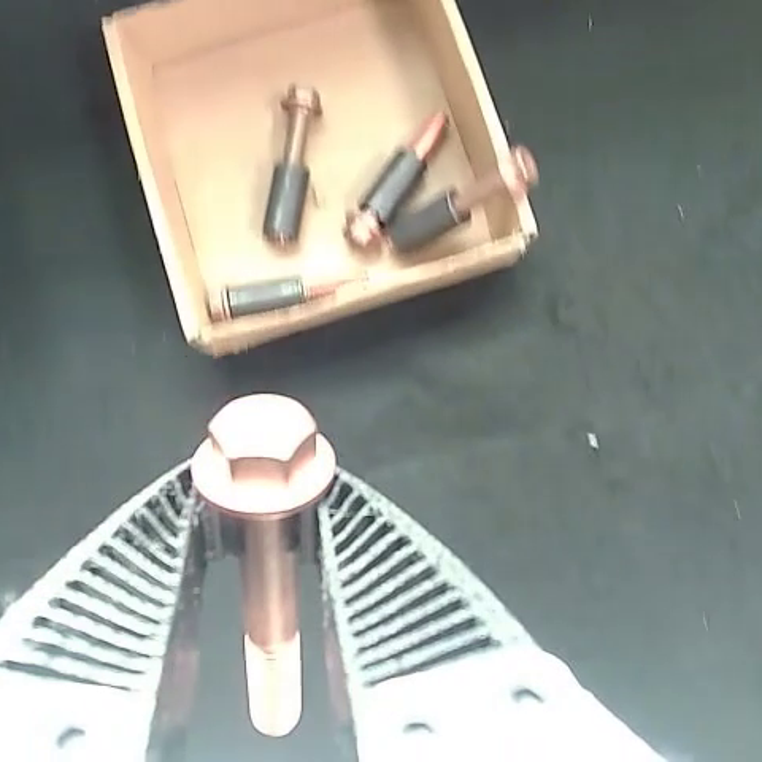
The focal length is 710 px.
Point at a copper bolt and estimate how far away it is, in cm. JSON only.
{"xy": [262, 548], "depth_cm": 11.4}
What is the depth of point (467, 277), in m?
0.34
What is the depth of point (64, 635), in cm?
8.8
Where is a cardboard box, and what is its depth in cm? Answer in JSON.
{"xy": [157, 177], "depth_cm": 33.6}
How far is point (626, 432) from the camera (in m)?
0.33
